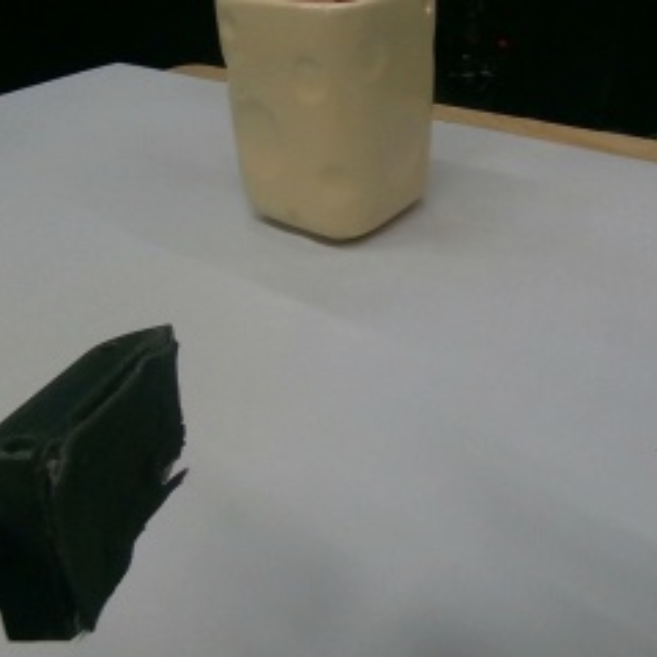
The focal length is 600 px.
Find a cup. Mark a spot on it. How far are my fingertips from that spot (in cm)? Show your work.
Where the fingertips would meet: pixel (410, 362), depth ≈ 11.2 cm
Cup: pixel (329, 58), depth ≈ 24.5 cm
Forward = object depth - fingertip depth = 24.5 - 11.2 = 13.3 cm
Right of the fingertips ≈ -2.3 cm
Down from the fingertips ≈ -11.7 cm
Distance = √(forward² + right² + down²) = √(13.3² + (-2.3)² + (-11.7)²) = 17.9 cm
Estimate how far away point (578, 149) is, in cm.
40.0
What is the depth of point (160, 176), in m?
0.384
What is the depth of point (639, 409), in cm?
20.6
